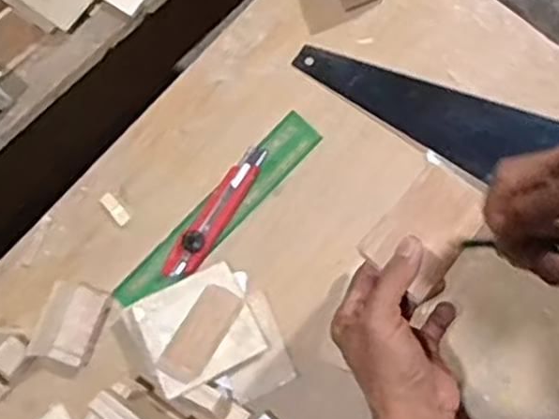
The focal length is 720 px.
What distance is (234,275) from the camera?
0.716m

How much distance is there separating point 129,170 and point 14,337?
191mm

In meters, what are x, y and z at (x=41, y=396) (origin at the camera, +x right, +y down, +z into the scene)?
(-0.220, 0.174, 0.740)

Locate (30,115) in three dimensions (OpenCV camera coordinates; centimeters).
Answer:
(-26.3, -10.2, 81.3)

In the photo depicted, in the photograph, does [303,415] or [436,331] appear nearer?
[436,331]

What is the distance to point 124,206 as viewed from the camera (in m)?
0.769

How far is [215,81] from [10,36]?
0.731 ft

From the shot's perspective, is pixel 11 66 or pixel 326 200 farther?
pixel 11 66

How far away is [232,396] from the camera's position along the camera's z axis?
2.268ft

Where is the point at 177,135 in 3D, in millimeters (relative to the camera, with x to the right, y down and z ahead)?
(-105, -78, 774)

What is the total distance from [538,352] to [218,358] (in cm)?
28.5

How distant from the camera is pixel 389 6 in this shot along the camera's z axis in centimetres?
74.5

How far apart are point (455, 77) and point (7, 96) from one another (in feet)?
1.546

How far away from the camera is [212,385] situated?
685mm

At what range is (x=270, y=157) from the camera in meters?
0.740

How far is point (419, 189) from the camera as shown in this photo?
524 millimetres

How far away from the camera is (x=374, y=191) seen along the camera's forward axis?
27.97 inches

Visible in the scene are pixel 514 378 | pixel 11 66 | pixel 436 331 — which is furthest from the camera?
pixel 11 66

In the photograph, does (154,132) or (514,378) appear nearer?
(514,378)

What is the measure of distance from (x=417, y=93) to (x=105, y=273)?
358 millimetres

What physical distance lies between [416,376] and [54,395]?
0.406 meters

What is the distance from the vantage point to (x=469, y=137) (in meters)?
0.683

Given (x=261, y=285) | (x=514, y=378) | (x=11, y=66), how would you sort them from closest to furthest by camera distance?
(x=514, y=378) < (x=261, y=285) < (x=11, y=66)
